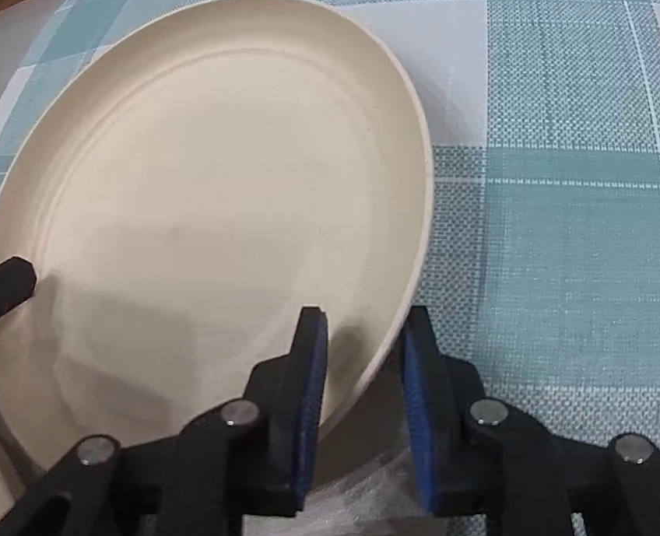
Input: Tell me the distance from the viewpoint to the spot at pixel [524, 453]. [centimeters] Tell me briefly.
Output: Measured from the camera, the spot at pixel [524, 453] is 7.0 cm away.
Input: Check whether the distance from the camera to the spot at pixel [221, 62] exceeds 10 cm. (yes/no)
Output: Yes
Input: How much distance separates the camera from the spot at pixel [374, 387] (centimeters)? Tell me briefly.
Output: The spot at pixel [374, 387] appears at a camera distance of 13.6 cm.
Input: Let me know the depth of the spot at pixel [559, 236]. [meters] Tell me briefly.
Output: Along the camera's viewing axis, the spot at pixel [559, 236] is 0.132 m out.
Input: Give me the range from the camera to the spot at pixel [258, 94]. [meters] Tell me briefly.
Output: The estimated depth of the spot at pixel [258, 94] from the camera is 0.181 m.
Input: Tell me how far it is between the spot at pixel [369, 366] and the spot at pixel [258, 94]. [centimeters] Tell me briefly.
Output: The distance from the spot at pixel [369, 366] to the spot at pixel [258, 94] is 12.1 cm.
